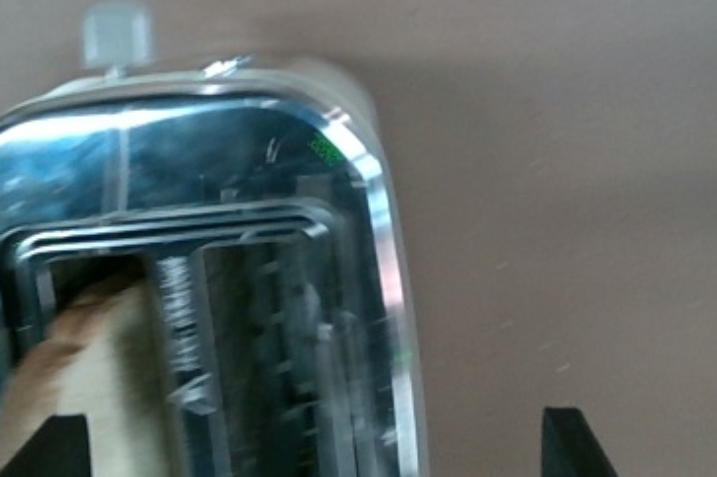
The bread slice must be brought in line with the gripper. Does it move left or right in the image?
Answer:
right
Would going 20 centimeters forward leave the gripper's fingertips short of the bread slice? Return a boolean.
Answer:
false
